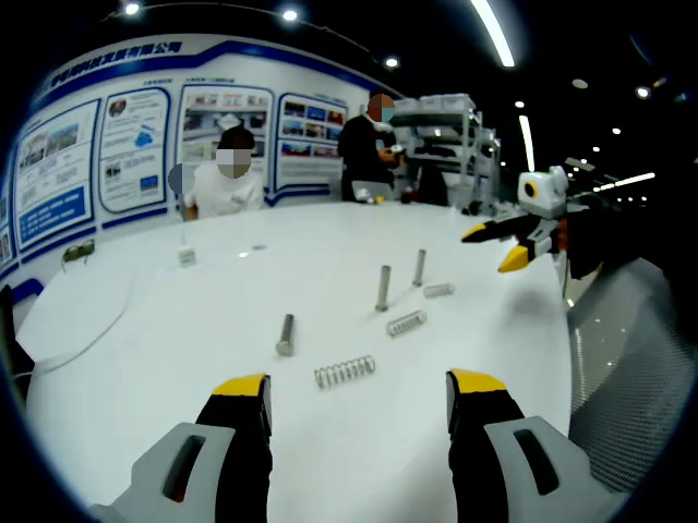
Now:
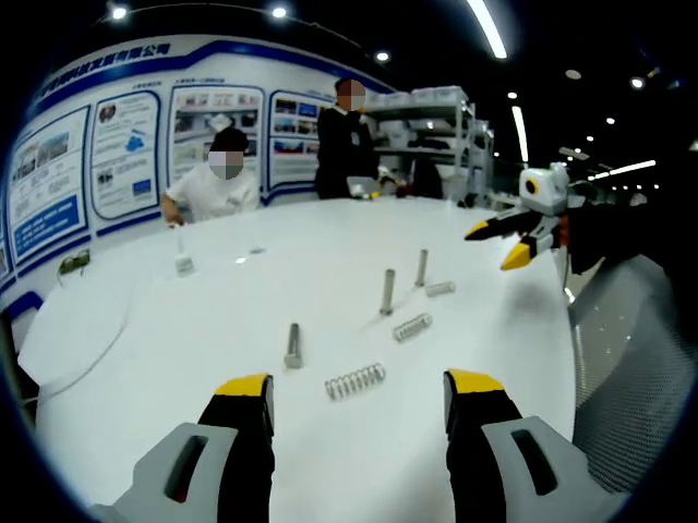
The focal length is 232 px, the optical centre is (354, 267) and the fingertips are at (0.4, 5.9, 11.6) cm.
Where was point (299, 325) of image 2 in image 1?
[294, 316]
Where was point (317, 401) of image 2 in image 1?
[309, 391]
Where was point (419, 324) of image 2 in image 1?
[413, 320]
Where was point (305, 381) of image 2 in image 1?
[297, 370]
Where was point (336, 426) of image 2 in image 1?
[328, 417]
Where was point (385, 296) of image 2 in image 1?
[381, 293]
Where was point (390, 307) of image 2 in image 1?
[386, 304]
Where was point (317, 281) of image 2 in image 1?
[316, 277]
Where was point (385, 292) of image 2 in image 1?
[381, 289]
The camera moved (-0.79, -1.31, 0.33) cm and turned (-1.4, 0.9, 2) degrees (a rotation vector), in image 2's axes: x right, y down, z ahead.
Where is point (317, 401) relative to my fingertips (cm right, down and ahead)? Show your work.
In image 1: (309, 391)
Lens distortion: too large to triangulate
Depth by eye ≈ 16.5 cm
Right of the camera ≈ -3.0 cm
Down from the camera ≈ 11.0 cm
Offset = (right, down, depth) - fingertips = (-3.0, 11.0, 16.5) - (0.4, 5.9, 11.6) = (-3.4, 5.1, 4.9) cm
Between the fingers? no
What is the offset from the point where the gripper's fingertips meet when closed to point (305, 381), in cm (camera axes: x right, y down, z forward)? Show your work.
In image 1: (297, 370)
Lens distortion: too large to triangulate
Depth by eye ≈ 18.4 cm
Right of the camera ≈ -4.3 cm
Down from the camera ≈ 10.1 cm
Offset = (right, down, depth) - fingertips = (-4.3, 10.1, 18.4) - (0.4, 5.9, 11.6) = (-4.7, 4.2, 6.8) cm
Between the fingers? no
